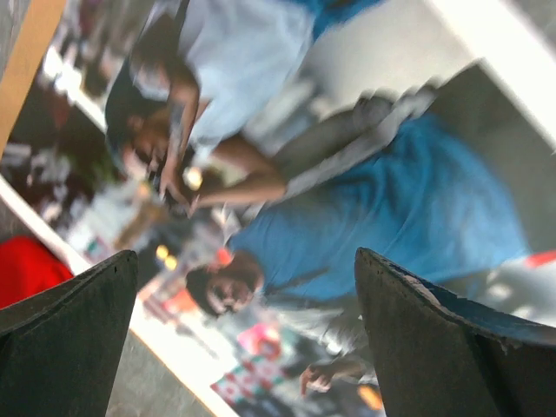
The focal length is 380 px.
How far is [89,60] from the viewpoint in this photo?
201mm

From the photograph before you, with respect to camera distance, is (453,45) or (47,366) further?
(453,45)

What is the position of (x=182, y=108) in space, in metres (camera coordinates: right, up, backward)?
(-0.051, 0.053, -0.196)

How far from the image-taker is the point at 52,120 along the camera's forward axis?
22.7cm

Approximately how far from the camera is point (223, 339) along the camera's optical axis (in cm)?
26.0

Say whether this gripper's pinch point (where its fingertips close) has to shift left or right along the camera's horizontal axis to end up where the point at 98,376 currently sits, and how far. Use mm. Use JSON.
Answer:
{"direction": "left", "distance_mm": 38}

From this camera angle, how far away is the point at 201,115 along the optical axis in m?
0.194

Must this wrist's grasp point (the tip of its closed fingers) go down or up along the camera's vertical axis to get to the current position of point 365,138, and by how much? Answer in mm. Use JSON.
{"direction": "up", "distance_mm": 51}

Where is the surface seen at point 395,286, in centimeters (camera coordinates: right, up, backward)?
(3.3, -2.2, -10.8)

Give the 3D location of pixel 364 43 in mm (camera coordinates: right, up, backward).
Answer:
(35, 68, -158)

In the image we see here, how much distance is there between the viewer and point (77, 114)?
0.219 metres

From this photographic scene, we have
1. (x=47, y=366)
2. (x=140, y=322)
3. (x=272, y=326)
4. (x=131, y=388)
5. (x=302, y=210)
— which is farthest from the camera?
(x=131, y=388)

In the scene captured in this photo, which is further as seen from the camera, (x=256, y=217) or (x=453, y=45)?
(x=256, y=217)

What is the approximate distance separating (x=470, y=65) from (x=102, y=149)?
0.651ft

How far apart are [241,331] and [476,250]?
0.150 meters

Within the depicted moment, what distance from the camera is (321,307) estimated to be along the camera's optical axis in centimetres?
22.1

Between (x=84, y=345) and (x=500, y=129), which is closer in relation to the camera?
(x=84, y=345)

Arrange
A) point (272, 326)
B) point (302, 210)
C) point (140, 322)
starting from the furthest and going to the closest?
point (140, 322) → point (272, 326) → point (302, 210)

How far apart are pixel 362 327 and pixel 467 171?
10.3cm

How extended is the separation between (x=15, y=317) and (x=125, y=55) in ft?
0.519

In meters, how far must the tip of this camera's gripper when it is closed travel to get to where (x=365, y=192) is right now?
0.071

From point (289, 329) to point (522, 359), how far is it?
186mm

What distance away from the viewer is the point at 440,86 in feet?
0.515

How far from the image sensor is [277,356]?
0.250 meters

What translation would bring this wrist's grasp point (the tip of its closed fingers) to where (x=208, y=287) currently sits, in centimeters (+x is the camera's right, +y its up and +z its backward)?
(-3.3, -3.3, -9.6)

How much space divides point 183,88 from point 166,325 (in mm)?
174

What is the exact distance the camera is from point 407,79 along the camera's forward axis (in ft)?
0.523
